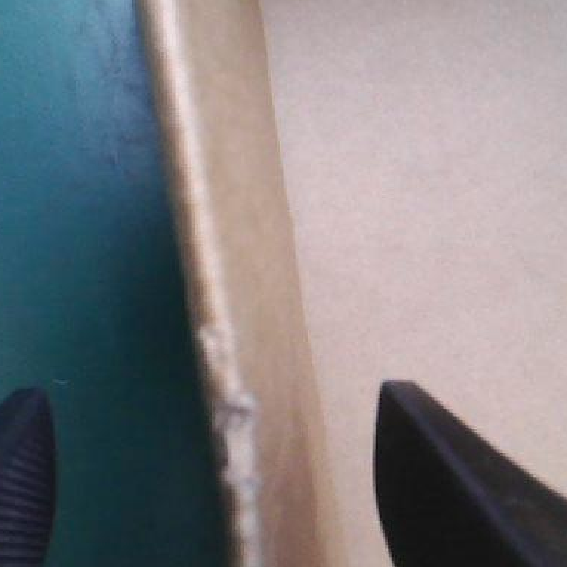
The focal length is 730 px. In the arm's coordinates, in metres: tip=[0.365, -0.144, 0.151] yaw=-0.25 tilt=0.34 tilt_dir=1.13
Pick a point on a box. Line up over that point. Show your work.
Box: at (428, 153)
Spot straight below the gripper: (199, 363)
Gap right in the image ≈ 0.057 m
Gap up in the image ≈ 0.051 m
Image right, in the arm's axes = (cos(yaw), sin(yaw)) = (cos(-0.25), sin(-0.25)) = (0.969, -0.247)
Image up, in the arm's axes = (-sin(yaw), cos(yaw)) = (0.247, 0.969)
Move = gap right × image right + gap up × image up = 0.057 × (0.969, -0.247) + 0.051 × (0.247, 0.969) = (0.068, 0.035) m
Target = tip + move = (0.365, -0.144) + (0.068, 0.035) = (0.433, -0.109) m
Distance to move = √(0.068² + 0.035²) = 0.076 m
Lined up before the move (within 0.02 m)? 0.076 ≥ 0.02, so no
